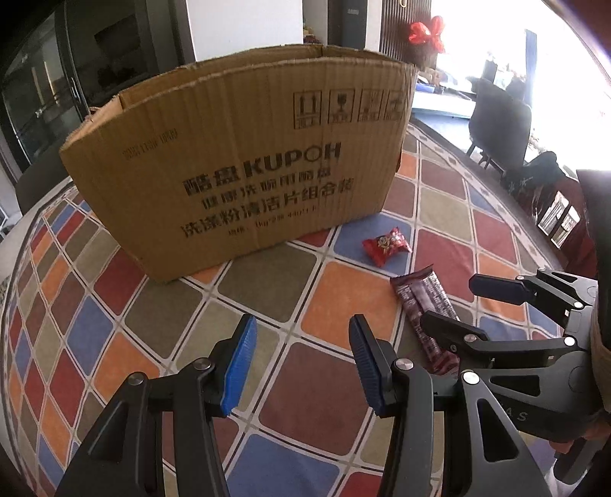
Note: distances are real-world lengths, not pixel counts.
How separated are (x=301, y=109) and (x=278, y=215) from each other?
8.2 centimetres

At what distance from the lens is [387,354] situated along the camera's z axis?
0.274 feet

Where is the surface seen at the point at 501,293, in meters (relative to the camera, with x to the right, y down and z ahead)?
(0.152, 0.026, 0.130)

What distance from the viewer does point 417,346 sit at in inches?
6.14

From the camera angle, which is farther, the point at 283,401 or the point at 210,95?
the point at 283,401

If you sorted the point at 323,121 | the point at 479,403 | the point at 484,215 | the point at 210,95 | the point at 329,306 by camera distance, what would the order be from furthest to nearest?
1. the point at 484,215
2. the point at 329,306
3. the point at 323,121
4. the point at 210,95
5. the point at 479,403

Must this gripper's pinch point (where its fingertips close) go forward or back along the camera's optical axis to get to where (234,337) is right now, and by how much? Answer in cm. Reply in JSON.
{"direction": "back", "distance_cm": 3.5}

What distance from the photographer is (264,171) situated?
0.136 metres

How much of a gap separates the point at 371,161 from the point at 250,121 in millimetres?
96

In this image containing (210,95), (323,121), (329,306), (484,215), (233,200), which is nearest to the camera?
(210,95)

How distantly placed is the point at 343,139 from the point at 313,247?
10.0 cm

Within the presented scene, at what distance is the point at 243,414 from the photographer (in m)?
0.133

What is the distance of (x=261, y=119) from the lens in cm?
10.7

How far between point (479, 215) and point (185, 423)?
0.330 metres

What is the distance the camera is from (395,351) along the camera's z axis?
6.12 inches

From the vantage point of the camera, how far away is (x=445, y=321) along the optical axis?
0.392 feet

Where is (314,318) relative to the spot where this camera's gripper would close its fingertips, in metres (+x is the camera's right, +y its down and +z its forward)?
(0.009, 0.009, 0.042)

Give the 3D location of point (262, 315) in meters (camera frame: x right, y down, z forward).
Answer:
(-0.031, 0.043, 0.175)

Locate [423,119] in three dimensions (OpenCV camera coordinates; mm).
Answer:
(1342, -1564, 2015)

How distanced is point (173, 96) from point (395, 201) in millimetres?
231

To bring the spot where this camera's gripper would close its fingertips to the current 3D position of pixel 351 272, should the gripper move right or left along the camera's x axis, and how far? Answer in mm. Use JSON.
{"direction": "right", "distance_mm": 41}

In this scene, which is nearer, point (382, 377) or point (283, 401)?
point (382, 377)

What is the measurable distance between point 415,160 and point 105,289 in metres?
0.427

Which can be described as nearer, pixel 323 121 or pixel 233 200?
pixel 323 121

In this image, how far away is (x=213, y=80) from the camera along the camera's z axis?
0.080 m

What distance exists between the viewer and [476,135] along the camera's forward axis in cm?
95.6

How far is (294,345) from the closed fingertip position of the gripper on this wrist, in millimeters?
41
